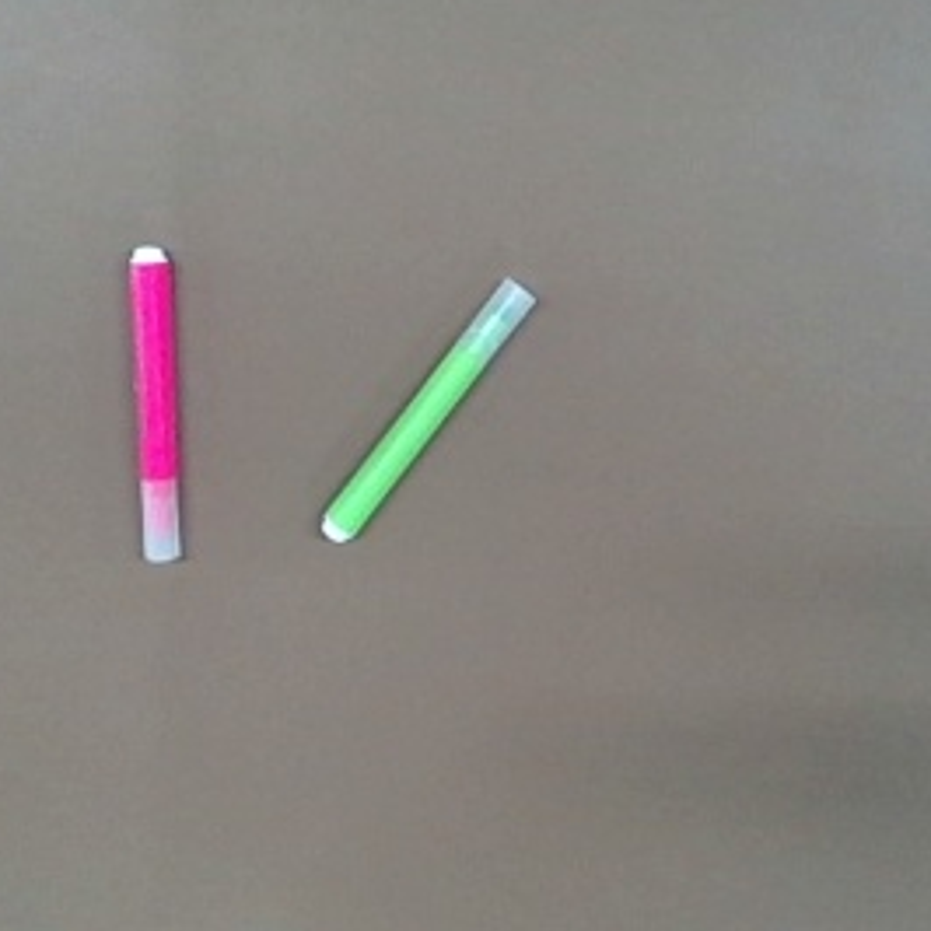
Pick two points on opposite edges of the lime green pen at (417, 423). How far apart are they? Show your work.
True span ~ 13.3 cm
Edges: (329, 538), (521, 289)
Span in the image = sqrt((521 - 329)**2 + (538 - 289)**2) = 314 px
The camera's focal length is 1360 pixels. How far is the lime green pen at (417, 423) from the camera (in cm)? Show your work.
Depth = focal length * true span / span in the image = 1360 * 13.3 / 314 = 57.6 cm
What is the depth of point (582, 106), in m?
0.551
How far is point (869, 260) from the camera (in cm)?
56.0
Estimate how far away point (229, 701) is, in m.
0.607
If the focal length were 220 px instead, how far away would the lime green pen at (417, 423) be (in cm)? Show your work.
Depth = focal length * true span / span in the image = 220 * 13.3 / 314 = 9.3 cm
